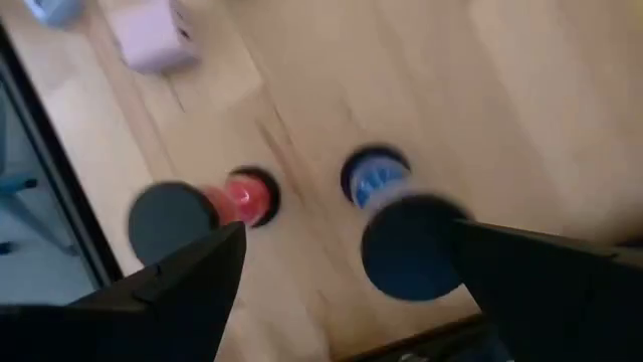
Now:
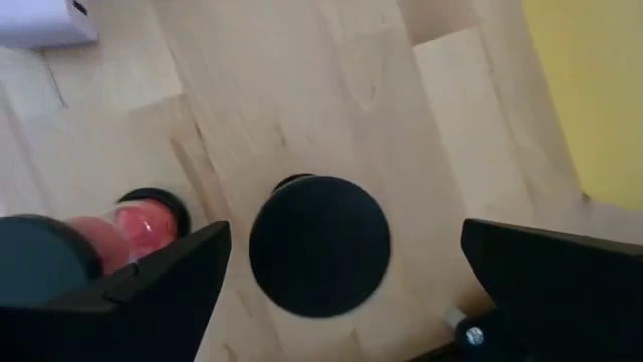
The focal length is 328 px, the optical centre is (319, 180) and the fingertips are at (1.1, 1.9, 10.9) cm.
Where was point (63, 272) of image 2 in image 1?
[197, 219]
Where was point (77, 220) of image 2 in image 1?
[202, 186]
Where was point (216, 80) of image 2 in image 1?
[287, 69]
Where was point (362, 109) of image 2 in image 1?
[420, 77]
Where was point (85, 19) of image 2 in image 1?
[190, 44]
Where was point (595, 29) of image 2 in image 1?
out of view
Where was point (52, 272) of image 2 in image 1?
[191, 219]
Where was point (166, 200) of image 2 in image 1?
[259, 173]
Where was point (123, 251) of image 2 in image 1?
[231, 213]
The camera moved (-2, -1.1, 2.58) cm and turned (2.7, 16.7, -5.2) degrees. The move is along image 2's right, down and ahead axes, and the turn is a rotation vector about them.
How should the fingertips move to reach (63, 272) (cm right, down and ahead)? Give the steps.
Same point in image 1: (197, 219)
Lens distortion: small
Without the rotation = (197, 219) rotated by (-2.7, -16.7, 5.2) degrees = (65, 225)
Disparity in y = 225 - 272 = -47 px
Pixels from centre = 225 - 180 = 45 px
Depth = (focal length · move down - pixels from centre · move ahead) / disparity = (328 · (-1.1) - 45 · 2.58) / (-47) = (-360.8 - 116.1) / (-47) = -476.9 / (-47) = 10.1 cm
Right of the camera = (x - centre x) · depth / focal length = (63 - 319) · 10.1 / 328 = -7.9 cm
Down from the camera = (y - centre y) · depth / focal length = (272 - 180) · 10.1 / 328 = 2.8 cm
Offset = (right, down, depth) - fingertips = (-7.9, 2.8, 10.1) - (1.1, 1.9, 10.9) = (-9.0, 0.9, -0.8) cm
Would closing now pinch that exact spot? no
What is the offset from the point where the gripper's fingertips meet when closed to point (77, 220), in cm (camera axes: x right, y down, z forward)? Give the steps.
Same point in image 1: (202, 186)
Lens distortion: small
Without the rotation = (202, 186) rotated by (-2.7, -16.7, 5.2) degrees = (77, 187)
Disparity in y = 187 - 220 = -33 px
Pixels from centre = 187 - 180 = 7 px
Depth = (focal length · move down - pixels from centre · move ahead) / disparity = (328 · (-1.1) - 7 · 2.58) / (-33) = (-360.8 - 18.06) / (-33) = -378.86 / (-33) = 11.5 cm
Right of the camera = (x - centre x) · depth / focal length = (77 - 319) · 11.5 / 328 = -8.5 cm
Down from the camera = (y - centre y) · depth / focal length = (220 - 180) · 11.5 / 328 = 1.4 cm
Offset = (right, down, depth) - fingertips = (-8.5, 1.4, 11.5) - (1.1, 1.9, 10.9) = (-9.6, -0.5, 0.6) cm
Would closing now pinch that exact spot? no
